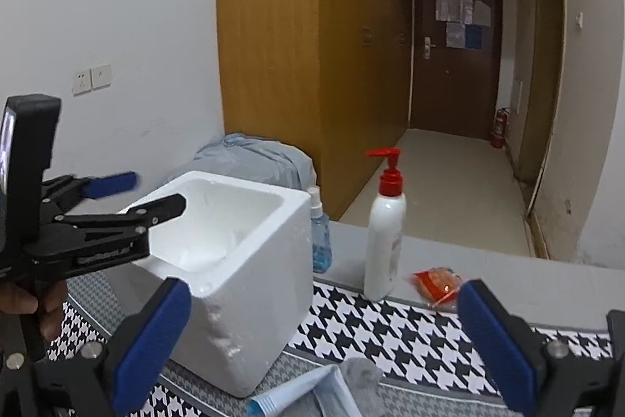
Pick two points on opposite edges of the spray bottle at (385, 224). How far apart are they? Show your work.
Physical size ~ 4.1 cm
Endpoints: (368, 224), (403, 225)
Apparent size = sqrt((403 - 368)**2 + (225 - 224)**2) = 35 px
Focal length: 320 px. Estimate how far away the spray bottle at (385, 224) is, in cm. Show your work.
Distance = focal length * physical size / apparent size = 320 * 4.1 / 35 = 37.5 cm
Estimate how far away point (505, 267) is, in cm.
44.0
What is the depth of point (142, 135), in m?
1.222
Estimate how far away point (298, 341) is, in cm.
34.9
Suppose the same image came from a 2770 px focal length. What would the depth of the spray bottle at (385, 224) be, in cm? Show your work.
Distance = focal length * physical size / apparent size = 2770 * 4.1 / 35 = 324.5 cm
